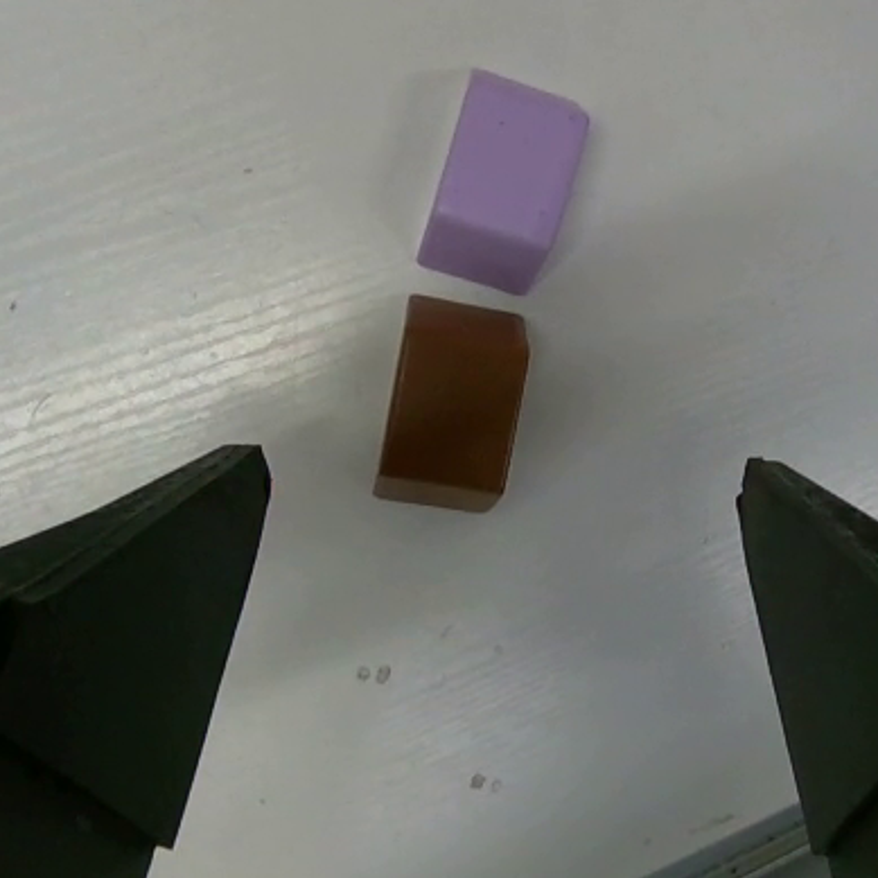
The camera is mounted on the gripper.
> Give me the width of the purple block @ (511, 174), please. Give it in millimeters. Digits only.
29
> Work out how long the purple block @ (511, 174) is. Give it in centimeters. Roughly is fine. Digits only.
5
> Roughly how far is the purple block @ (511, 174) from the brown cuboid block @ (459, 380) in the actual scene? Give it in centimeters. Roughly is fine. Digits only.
5
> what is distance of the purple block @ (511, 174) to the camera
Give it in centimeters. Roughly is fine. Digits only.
21
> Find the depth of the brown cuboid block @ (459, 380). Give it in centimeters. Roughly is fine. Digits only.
20
